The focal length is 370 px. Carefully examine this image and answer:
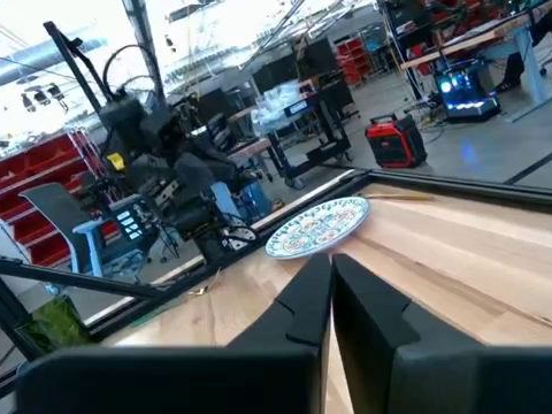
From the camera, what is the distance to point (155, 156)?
55.0 cm

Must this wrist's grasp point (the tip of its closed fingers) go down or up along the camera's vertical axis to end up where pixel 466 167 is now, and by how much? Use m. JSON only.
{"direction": "up", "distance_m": 0.292}

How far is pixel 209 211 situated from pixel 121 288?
0.718 ft

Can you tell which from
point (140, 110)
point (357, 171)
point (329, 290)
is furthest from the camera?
point (357, 171)

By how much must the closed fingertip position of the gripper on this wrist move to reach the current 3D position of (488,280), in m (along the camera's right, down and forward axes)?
(0.193, 0.054, 0.250)

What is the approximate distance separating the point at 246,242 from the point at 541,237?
1.710 ft

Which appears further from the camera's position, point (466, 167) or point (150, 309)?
point (466, 167)

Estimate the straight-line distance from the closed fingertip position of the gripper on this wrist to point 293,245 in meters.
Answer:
0.553

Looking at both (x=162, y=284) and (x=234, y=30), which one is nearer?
(x=162, y=284)

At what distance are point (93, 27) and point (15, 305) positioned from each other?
13.923ft

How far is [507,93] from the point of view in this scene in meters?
3.435

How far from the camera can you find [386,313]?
0.067 metres

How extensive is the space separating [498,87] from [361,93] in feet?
5.322

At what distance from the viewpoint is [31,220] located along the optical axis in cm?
384.7

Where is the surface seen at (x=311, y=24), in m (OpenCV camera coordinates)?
(0.419, -2.157, 4.405)

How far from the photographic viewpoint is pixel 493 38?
2.686 metres

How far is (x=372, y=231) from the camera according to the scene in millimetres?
581

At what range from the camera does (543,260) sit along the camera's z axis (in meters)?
0.343

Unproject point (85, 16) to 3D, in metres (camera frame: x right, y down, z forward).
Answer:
(-1.984, -1.992, 4.033)

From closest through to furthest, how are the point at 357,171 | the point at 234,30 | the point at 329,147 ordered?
the point at 357,171 → the point at 329,147 → the point at 234,30

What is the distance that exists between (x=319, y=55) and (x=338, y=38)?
38.4 centimetres

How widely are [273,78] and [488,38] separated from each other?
2.412 meters

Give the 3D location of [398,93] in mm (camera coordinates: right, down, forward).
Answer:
(1393, -1287, 4171)

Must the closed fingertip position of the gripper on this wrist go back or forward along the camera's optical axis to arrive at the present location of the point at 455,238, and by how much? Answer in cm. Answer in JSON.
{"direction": "forward", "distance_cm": 34.2}

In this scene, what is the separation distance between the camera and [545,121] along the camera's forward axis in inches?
100.67

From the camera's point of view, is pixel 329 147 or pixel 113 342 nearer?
pixel 113 342

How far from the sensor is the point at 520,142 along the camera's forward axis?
8.068ft
